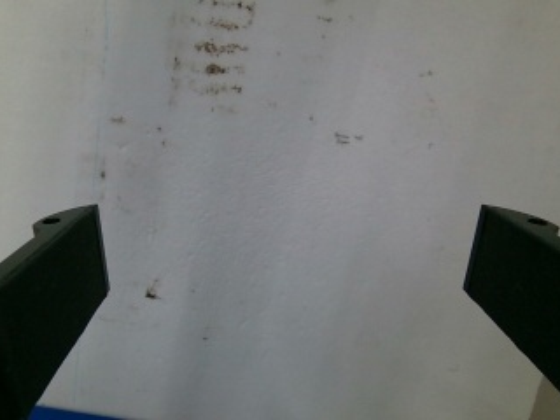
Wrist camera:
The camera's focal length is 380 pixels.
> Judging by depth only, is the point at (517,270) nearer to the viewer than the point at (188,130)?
Yes.
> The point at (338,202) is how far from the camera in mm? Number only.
226
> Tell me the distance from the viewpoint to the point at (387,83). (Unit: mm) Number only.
218
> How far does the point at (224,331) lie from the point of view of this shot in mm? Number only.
231
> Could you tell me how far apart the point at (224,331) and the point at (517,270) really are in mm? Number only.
179
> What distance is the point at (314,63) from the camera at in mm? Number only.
212
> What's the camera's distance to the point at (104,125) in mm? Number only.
205
